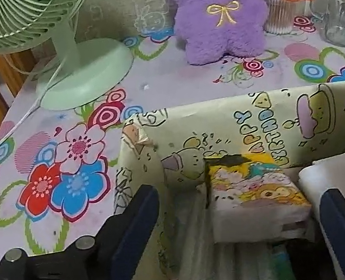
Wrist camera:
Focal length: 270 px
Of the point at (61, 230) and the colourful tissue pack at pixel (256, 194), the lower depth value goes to the colourful tissue pack at pixel (256, 194).
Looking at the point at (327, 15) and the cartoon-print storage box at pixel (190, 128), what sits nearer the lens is the cartoon-print storage box at pixel (190, 128).
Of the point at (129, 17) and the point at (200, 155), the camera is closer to the point at (200, 155).
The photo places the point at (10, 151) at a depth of 0.329 metres.
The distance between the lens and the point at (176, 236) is 0.192 metres.
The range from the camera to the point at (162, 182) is 0.196 metres.
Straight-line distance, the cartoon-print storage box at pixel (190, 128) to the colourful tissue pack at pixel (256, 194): 0.060 metres.
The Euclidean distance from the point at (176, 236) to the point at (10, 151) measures 0.273 metres.
